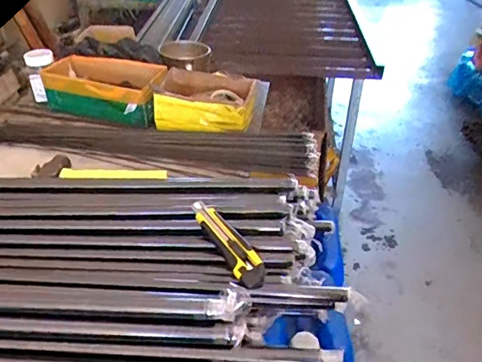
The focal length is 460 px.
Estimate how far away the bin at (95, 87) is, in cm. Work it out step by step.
Edge pixels: (40, 78), (153, 95)
Real size ≈ 27.0 cm
Size in pixels = sqrt((153 - 40)^2 + (95 - 78)^2) = 114 px
Depth = focal length * real size / size in pixels = 460 * 27.0 / 114 = 108.9 cm
